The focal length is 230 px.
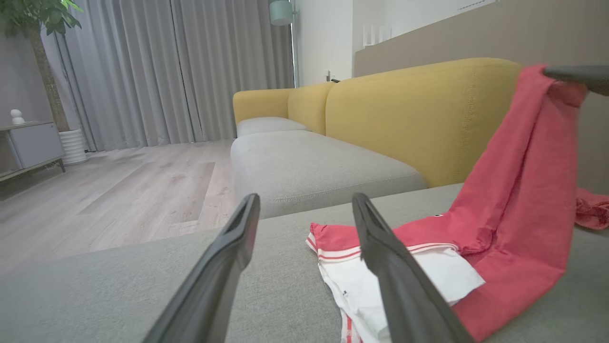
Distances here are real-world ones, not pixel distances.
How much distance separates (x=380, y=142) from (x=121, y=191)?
1.758m

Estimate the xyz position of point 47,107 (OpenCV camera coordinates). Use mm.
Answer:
(-2701, -770, 2286)

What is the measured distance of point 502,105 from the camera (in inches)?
25.01

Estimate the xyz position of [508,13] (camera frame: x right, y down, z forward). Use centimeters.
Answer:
(68.9, -56.5, 73.6)

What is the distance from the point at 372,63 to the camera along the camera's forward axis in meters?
1.546

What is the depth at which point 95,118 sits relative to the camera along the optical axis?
117.76 inches

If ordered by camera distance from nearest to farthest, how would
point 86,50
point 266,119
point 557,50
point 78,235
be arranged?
point 557,50
point 78,235
point 266,119
point 86,50

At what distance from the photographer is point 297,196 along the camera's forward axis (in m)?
0.601

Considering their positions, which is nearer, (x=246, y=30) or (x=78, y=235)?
(x=78, y=235)

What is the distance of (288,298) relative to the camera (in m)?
0.233

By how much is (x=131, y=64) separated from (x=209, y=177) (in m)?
2.405

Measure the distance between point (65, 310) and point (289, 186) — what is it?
470 millimetres

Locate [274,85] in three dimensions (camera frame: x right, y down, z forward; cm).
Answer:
(-45.4, -145.1, 349.1)

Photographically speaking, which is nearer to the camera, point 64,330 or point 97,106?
point 64,330

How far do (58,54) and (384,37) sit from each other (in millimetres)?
3768

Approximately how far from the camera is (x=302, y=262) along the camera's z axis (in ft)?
0.933

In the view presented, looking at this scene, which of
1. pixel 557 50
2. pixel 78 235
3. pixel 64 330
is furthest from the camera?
pixel 78 235

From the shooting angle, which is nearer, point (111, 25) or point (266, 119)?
point (266, 119)

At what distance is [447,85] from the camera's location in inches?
27.02

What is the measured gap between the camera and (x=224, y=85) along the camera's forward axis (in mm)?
3317

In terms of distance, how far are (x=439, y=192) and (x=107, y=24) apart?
407.9 centimetres

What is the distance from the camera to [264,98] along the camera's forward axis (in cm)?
268.2

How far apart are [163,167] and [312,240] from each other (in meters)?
2.274
